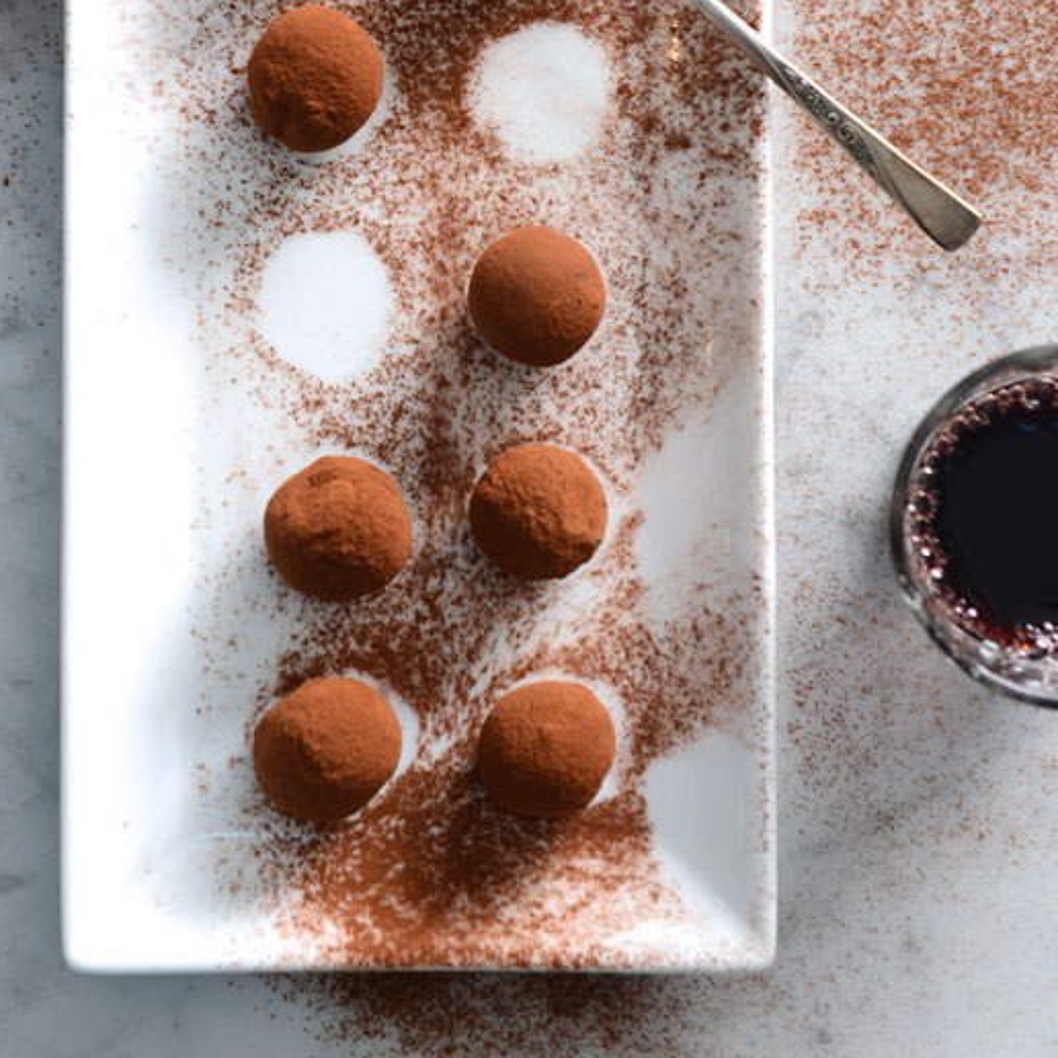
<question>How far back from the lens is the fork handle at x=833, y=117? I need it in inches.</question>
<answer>16.3 in</answer>
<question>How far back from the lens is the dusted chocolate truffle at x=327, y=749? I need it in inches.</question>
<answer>16.2 in</answer>
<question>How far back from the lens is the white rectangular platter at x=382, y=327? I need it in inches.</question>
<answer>17.3 in</answer>
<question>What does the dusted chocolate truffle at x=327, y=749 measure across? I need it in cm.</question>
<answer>3.2 cm</answer>
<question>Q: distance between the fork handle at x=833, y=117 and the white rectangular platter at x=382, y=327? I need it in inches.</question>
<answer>4.3 in</answer>
